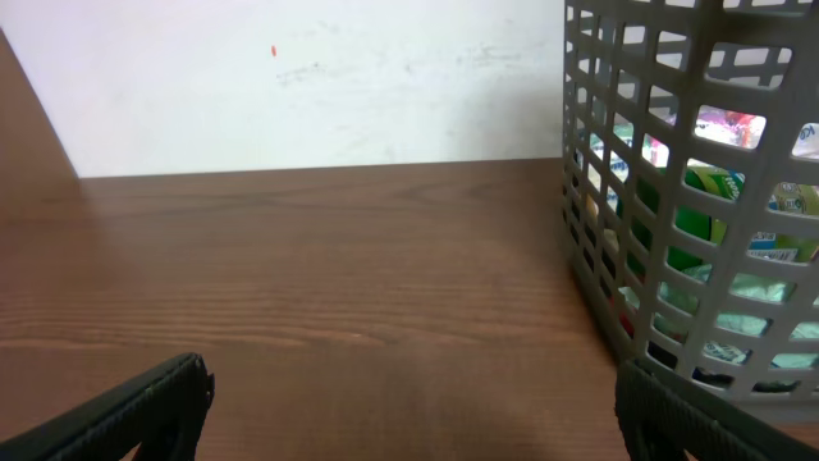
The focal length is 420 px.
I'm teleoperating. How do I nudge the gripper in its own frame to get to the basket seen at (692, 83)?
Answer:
right: 10.9 centimeters; up: 5.3 centimeters; forward: 9.7 centimeters
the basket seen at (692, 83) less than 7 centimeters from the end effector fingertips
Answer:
no
